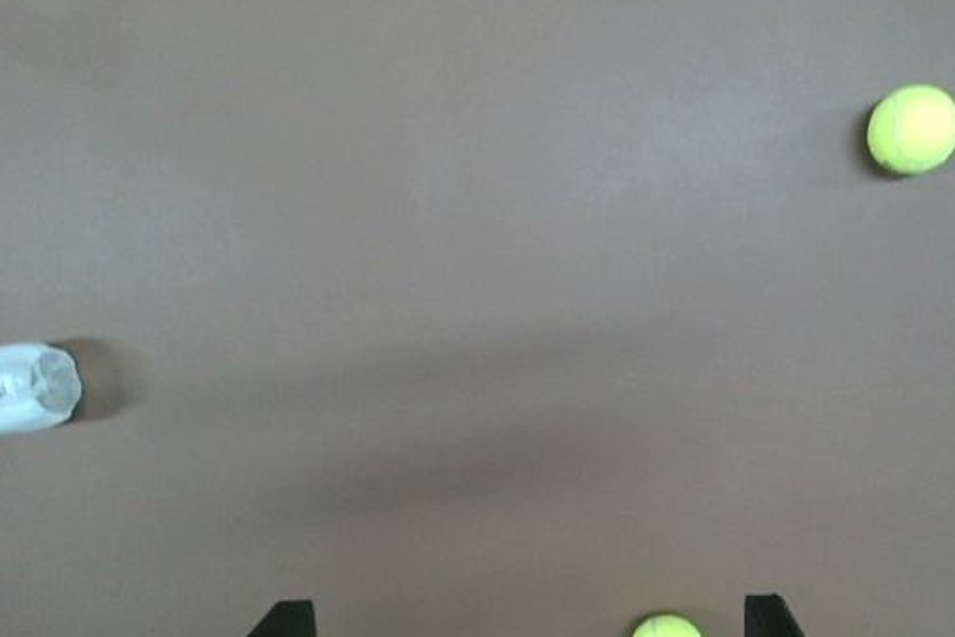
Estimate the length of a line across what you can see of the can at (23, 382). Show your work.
Actual span ~ 7.3 cm
Edge pixels: (19, 345), (30, 431)
Span in the image = sqrt((30 - 19)**2 + (431 - 345)**2) = 87 px
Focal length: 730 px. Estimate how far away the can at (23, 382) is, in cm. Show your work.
Depth = focal length * actual span / span in the image = 730 * 7.3 / 87 = 61.3 cm
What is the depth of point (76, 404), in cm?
64.5
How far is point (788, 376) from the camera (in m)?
0.63
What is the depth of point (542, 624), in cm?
68.0
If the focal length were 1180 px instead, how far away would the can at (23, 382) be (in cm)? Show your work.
Depth = focal length * actual span / span in the image = 1180 * 7.3 / 87 = 99.0 cm
